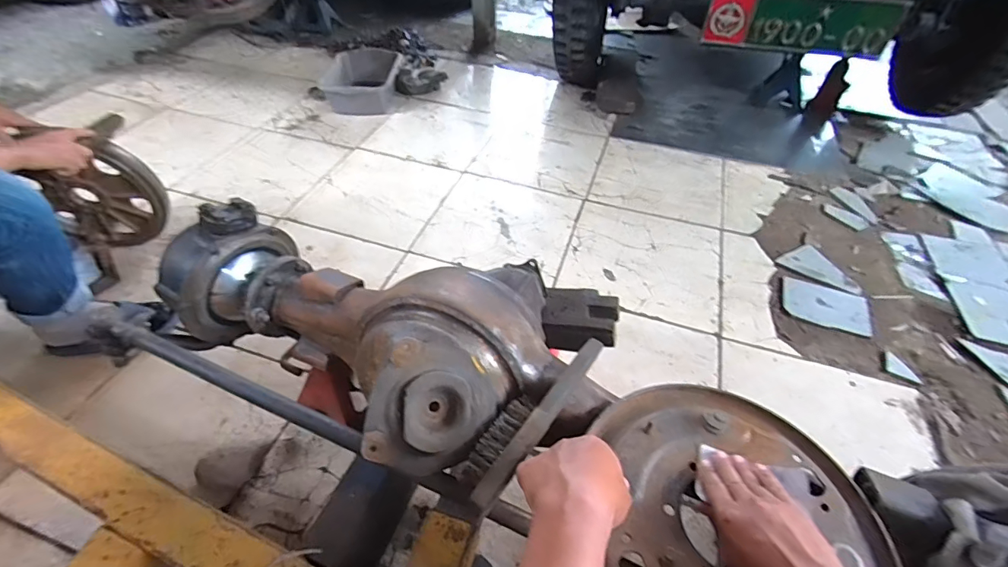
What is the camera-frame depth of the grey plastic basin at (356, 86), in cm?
166.1
